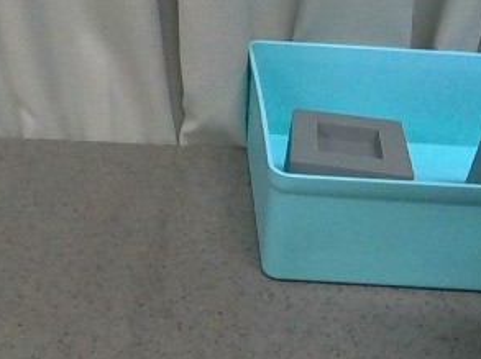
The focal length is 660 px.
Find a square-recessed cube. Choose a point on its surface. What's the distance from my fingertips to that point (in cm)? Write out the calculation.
Where the fingertips would meet: pixel (214, 309), depth: about 10.2 cm
Square-recessed cube: pixel (348, 146), depth: about 52.2 cm
Forward = object depth - fingertip depth = 52.2 - 10.2 = 42.0 cm
Right of the fingertips: about 15.0 cm
Down from the fingertips: about -5.4 cm
Straight-line distance = sqrt(forward^2 + right^2 + down^2) = sqrt(42.0^2 + 15.0^2 + (-5.4)^2) = 44.9 cm
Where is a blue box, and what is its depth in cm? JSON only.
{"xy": [432, 230], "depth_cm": 46.1}
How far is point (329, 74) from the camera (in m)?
0.639
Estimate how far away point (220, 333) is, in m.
0.459
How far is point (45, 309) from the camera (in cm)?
47.4
